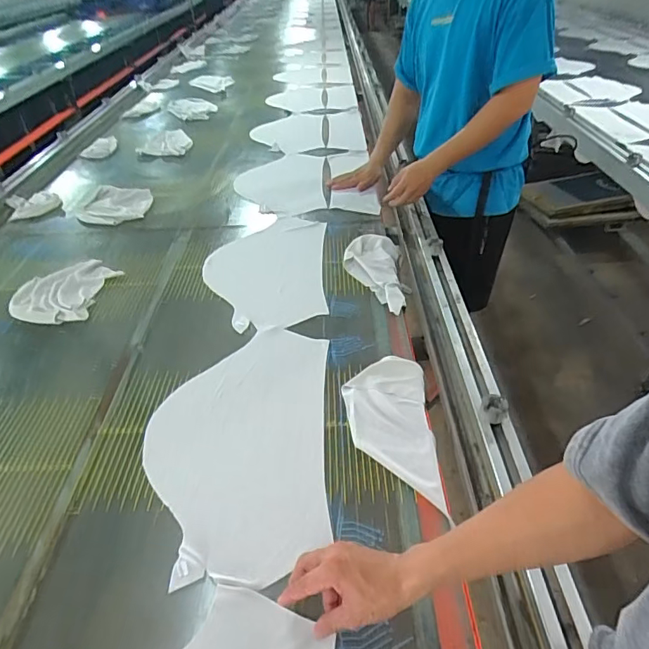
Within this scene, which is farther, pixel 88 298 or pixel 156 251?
pixel 156 251

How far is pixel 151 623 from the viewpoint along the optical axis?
22.15 inches

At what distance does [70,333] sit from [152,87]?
195.5cm

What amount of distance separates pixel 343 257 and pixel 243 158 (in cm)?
75.8

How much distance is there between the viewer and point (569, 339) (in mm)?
2088

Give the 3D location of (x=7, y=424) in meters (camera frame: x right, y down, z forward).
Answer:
(-0.536, 0.169, 0.800)

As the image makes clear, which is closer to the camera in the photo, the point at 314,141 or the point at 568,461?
the point at 568,461

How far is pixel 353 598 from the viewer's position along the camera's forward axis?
49.7cm

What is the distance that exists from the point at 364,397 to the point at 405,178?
65.1 centimetres

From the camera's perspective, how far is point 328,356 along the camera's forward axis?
896 millimetres

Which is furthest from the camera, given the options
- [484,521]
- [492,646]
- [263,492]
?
[492,646]

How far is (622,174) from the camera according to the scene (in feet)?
4.985

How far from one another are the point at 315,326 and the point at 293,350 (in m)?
0.076

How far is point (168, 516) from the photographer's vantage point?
25.79 inches

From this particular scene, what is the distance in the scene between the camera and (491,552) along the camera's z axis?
453mm

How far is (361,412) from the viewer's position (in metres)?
0.778

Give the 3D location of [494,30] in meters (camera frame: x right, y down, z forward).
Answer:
(0.461, -0.800, 1.284)

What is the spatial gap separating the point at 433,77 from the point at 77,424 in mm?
1334

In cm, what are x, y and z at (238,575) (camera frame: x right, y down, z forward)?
(-10.7, 31.4, 59.0)

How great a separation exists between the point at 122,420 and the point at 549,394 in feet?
5.540

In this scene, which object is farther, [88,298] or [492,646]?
[492,646]

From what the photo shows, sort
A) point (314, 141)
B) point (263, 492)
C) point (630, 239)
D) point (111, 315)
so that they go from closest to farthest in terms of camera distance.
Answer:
point (263, 492) → point (111, 315) → point (314, 141) → point (630, 239)

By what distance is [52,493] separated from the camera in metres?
0.694
